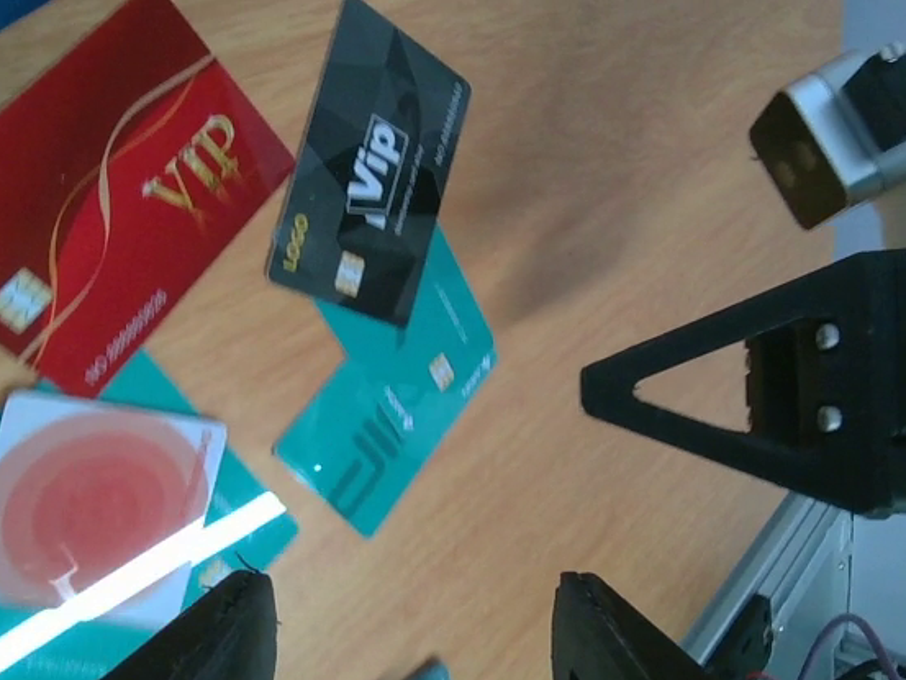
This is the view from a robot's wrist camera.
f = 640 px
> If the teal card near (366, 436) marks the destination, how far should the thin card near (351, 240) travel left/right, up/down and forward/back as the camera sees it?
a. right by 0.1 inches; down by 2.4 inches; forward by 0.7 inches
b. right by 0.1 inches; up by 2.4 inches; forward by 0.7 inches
a. right by 0.1 inches; down by 2.4 inches; forward by 0.7 inches
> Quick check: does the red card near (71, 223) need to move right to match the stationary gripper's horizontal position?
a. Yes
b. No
a. Yes
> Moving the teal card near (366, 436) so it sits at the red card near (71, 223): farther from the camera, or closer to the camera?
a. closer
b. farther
a. closer
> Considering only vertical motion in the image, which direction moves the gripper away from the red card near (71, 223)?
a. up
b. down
b. down
